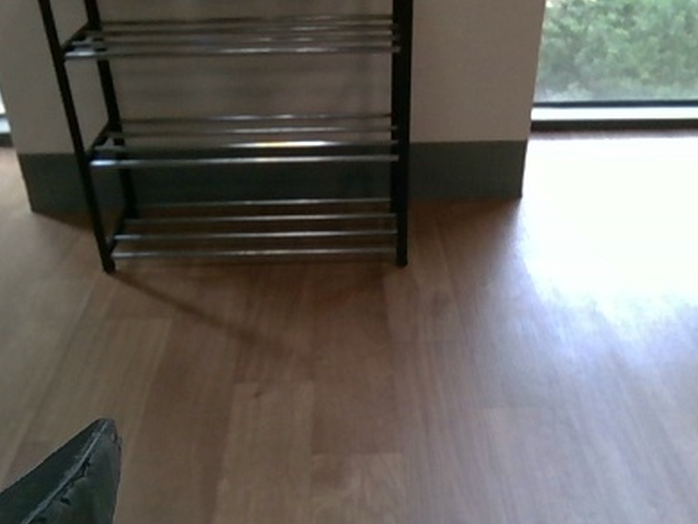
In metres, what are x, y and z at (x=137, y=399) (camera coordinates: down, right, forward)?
(0.171, -0.263, 0.885)

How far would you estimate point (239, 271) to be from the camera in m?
1.149

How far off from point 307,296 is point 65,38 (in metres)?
0.578

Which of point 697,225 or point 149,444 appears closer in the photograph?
point 149,444

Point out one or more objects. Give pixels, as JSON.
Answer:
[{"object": "shoe rack", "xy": [235, 142]}, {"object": "white wall", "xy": [485, 8]}]

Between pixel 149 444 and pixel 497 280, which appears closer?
pixel 149 444

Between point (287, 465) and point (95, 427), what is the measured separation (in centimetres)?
72.2

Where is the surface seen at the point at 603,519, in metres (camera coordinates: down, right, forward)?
(0.263, 0.260, 0.715)

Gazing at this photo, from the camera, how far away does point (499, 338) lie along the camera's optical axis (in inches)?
38.43

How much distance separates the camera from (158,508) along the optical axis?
74.1 cm

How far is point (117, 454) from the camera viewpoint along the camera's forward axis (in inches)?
3.85

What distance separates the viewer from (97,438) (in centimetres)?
9.1

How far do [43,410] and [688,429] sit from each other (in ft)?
2.525

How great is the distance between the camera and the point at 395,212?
120.2 cm

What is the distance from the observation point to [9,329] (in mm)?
1024

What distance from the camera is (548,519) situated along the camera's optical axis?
2.352 ft

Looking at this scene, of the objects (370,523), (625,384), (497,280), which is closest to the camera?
(370,523)

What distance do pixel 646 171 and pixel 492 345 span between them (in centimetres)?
71.1
